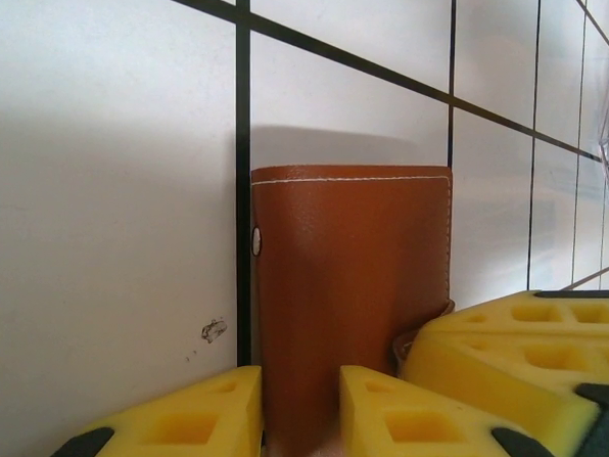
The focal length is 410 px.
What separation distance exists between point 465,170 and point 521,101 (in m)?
0.076

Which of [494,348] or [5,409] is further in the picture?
[494,348]

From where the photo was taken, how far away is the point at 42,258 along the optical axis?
65 millimetres

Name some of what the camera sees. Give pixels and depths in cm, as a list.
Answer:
- card holder [348,285]: 9.4 cm

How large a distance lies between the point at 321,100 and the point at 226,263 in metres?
0.051

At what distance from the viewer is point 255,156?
3.73 inches

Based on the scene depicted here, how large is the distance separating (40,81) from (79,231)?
0.98 inches

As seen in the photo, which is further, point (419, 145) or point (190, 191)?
point (419, 145)

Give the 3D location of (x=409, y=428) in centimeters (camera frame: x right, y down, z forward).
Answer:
(1.9, 3.6, 7.1)

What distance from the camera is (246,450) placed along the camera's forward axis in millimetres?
71

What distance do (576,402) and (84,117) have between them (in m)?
0.097

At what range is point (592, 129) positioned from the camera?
0.326 m

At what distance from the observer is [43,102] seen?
2.54 inches

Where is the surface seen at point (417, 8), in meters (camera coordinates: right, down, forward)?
(0.039, -0.076, 0.140)

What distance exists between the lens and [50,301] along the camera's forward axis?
66 mm

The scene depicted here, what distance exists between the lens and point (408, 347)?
107mm

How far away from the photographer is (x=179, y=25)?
3.16 inches
